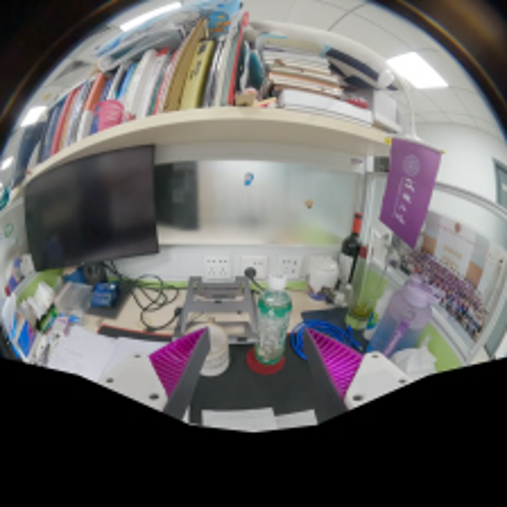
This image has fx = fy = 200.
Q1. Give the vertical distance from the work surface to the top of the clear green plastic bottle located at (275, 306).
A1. 21.2cm

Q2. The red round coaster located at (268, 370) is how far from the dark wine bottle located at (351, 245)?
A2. 42.7cm

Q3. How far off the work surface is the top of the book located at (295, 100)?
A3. 52.2cm

